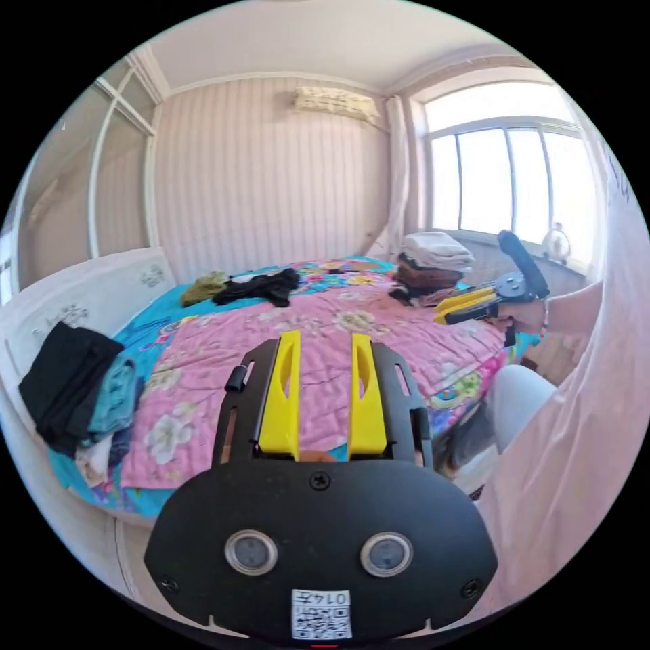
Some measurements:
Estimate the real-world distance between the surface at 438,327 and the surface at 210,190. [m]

Roughly 2.583 m.

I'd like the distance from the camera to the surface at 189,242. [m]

It's 1.770 m away.

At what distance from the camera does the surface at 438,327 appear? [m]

I'd say 0.732 m.

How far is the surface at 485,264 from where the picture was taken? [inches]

Around 59.6 in.

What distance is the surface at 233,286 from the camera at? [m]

Maybe 1.431 m.

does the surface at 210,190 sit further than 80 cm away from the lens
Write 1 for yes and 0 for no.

1

